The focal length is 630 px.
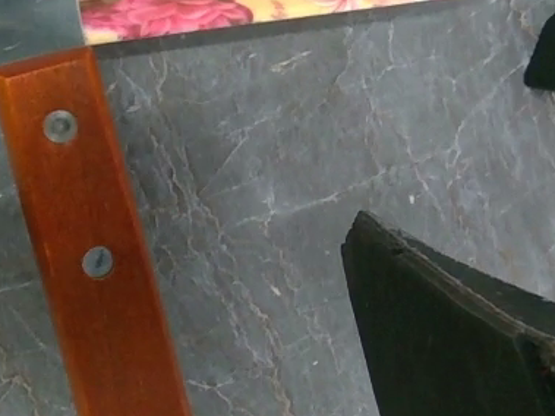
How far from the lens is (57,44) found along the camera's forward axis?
5.00 inches

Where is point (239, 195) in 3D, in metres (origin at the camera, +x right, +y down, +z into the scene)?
(-0.011, -0.004, 0.176)

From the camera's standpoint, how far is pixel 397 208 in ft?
0.665

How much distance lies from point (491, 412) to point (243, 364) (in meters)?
0.111

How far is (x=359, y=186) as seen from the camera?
194 mm

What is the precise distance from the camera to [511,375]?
84 mm

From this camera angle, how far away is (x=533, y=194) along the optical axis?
8.96 inches

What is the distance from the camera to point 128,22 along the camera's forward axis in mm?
136

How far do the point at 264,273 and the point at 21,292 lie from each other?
0.068 metres

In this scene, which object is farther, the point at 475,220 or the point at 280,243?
the point at 475,220

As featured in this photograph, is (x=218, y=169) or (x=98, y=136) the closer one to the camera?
(x=98, y=136)

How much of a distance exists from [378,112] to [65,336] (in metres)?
0.110

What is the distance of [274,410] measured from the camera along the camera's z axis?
202mm

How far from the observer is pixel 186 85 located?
16.0 cm

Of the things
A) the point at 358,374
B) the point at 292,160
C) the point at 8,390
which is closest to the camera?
the point at 8,390

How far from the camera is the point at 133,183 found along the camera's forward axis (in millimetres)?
160

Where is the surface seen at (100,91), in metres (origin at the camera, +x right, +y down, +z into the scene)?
(-0.036, -0.024, 0.125)

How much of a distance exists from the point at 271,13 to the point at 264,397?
0.115 m

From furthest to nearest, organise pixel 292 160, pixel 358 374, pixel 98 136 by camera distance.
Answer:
1. pixel 358 374
2. pixel 292 160
3. pixel 98 136

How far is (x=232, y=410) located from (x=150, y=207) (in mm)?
70

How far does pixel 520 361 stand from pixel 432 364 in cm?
2.6

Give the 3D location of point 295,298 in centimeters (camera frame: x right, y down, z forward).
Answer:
(0.4, 2.6, 19.4)
